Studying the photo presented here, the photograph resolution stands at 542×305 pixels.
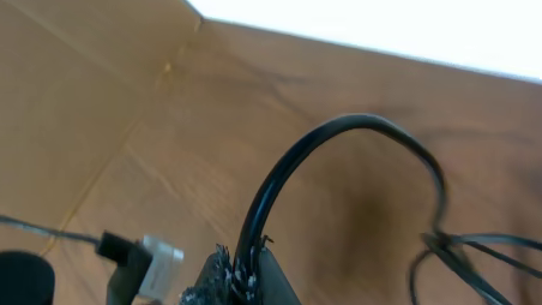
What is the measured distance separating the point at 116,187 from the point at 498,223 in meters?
0.669

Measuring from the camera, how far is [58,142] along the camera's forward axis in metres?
0.770

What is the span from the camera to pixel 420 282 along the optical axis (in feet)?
1.374

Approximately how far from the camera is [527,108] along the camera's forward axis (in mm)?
434

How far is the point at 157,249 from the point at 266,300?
0.804 feet

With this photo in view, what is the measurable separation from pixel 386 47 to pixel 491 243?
28.2 centimetres

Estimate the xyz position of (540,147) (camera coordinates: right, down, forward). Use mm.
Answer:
(265, -6, 413)

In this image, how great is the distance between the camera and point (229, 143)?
66.0cm

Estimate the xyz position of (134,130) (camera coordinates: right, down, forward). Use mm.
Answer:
(-307, -50, 847)

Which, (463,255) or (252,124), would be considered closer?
(463,255)

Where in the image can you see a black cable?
(330,132)

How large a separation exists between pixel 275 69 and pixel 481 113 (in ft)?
1.080

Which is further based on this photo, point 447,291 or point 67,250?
point 67,250

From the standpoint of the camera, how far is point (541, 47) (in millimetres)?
391

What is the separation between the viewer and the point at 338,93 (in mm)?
578

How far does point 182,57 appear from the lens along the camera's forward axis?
0.863 m

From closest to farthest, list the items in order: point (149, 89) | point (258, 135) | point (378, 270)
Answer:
point (378, 270), point (258, 135), point (149, 89)

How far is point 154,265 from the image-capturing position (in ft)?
0.953
